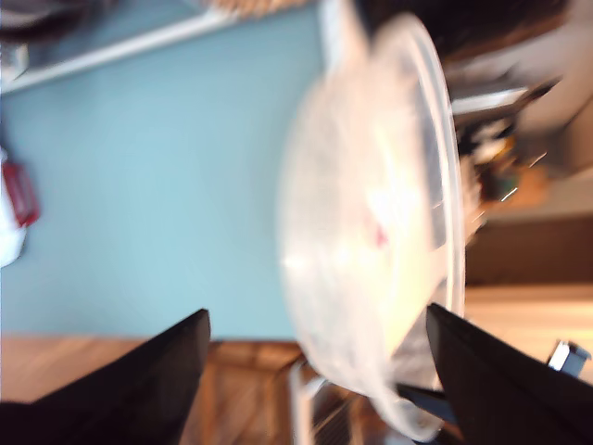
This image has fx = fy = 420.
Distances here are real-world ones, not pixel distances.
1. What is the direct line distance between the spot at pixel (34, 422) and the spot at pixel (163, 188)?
Approx. 518mm.
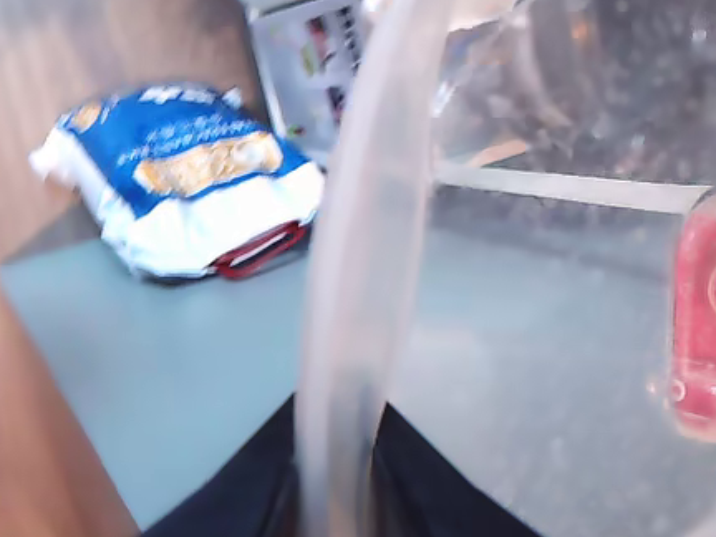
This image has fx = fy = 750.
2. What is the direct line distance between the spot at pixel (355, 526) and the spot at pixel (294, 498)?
Approx. 18mm.
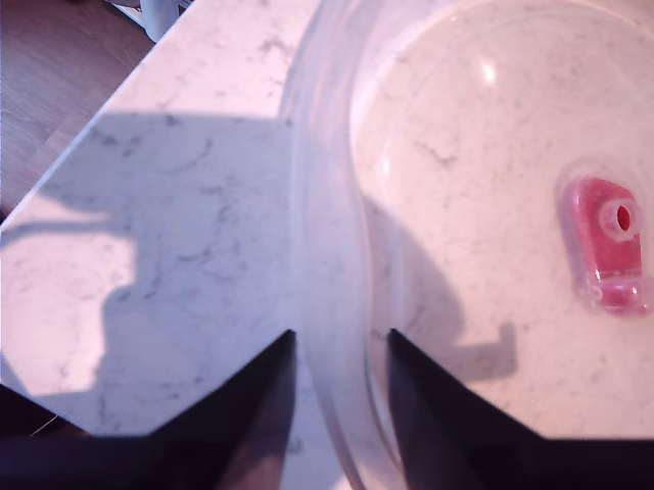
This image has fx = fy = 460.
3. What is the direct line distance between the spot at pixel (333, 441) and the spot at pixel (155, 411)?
Approx. 57mm.
